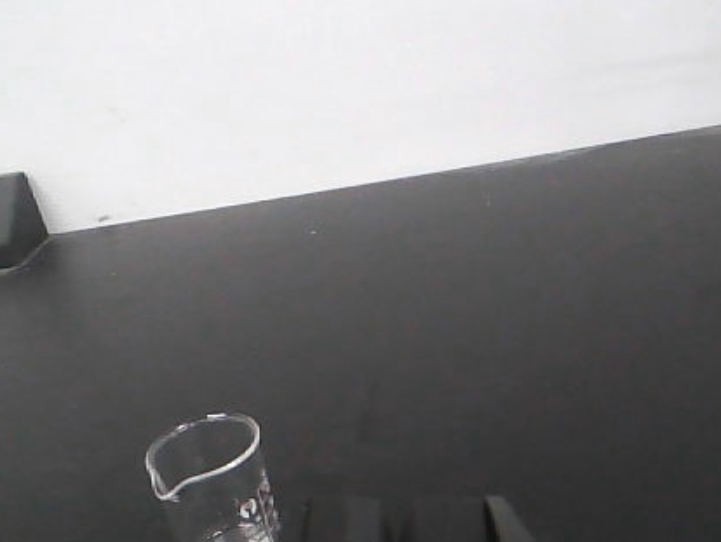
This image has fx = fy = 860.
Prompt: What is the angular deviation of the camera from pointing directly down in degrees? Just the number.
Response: 68

